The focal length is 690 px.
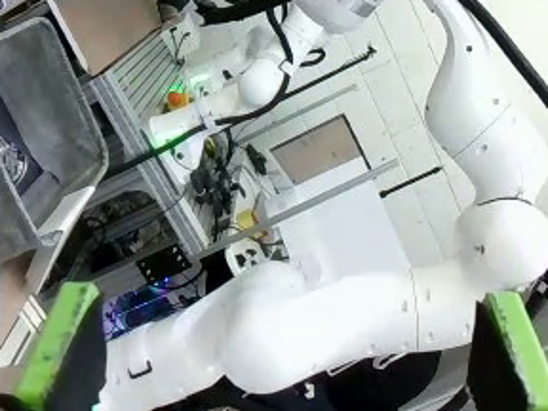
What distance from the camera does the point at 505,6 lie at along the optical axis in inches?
127.44

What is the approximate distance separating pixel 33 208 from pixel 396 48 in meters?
2.754

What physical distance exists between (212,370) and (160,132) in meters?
1.222

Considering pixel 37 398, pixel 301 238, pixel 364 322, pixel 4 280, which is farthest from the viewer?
pixel 301 238

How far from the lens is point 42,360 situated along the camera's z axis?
0.115 m

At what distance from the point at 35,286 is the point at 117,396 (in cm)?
21.4

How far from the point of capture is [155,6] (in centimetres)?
256.0

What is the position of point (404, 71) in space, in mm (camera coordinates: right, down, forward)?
(653, -659, 3350)

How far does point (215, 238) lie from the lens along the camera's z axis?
2114 mm

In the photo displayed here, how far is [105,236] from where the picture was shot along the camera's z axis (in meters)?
2.384

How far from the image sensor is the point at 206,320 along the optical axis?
906 mm

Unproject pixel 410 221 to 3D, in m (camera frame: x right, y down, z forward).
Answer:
(0.724, 0.092, 3.632)

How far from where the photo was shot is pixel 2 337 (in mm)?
687

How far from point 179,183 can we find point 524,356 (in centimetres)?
188.7

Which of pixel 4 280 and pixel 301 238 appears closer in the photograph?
pixel 4 280

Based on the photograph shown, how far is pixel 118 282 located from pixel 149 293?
108mm

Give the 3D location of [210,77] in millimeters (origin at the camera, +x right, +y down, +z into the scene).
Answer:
(-236, -476, 2529)

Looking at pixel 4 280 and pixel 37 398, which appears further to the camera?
pixel 4 280

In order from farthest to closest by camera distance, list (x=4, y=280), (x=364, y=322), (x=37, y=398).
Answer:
(x=364, y=322)
(x=4, y=280)
(x=37, y=398)

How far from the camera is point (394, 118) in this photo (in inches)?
135.23

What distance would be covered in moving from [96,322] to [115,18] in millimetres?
2096

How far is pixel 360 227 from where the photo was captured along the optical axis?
196.2 centimetres

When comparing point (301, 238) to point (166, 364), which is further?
point (301, 238)
